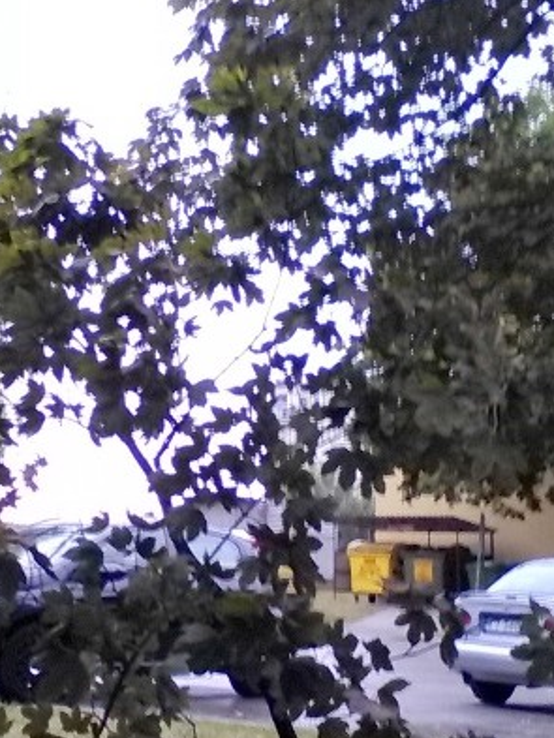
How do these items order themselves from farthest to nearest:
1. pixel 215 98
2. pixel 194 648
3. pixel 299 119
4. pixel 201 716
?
pixel 201 716 → pixel 299 119 → pixel 215 98 → pixel 194 648

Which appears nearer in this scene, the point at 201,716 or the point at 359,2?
the point at 359,2

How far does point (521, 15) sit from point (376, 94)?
982 mm

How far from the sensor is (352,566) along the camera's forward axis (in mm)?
10254

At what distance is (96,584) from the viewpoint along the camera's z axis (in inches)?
230

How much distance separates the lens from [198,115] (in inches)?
285

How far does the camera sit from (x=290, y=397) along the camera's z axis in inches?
246

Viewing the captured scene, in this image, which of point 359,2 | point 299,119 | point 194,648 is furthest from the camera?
point 359,2

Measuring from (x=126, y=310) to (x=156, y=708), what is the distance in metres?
1.51

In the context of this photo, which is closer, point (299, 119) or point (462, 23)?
point (299, 119)

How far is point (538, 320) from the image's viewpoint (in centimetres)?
1043

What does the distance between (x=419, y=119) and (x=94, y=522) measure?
4.86 metres

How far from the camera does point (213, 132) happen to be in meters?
7.46

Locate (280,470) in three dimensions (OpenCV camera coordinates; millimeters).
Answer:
(13, 371, 5991)

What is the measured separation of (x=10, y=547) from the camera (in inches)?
245

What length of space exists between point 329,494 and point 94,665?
3.46ft

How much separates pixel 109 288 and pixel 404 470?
1.31 metres

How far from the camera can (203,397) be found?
236 inches

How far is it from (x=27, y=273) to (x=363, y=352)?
4.29 ft

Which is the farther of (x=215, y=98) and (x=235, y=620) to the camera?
(x=215, y=98)

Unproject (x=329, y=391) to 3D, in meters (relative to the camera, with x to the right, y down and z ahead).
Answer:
(0.20, 0.09, 6.17)

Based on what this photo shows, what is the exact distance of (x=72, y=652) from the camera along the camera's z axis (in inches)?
225

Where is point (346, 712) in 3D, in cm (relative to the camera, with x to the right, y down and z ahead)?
(25, 124, 589)
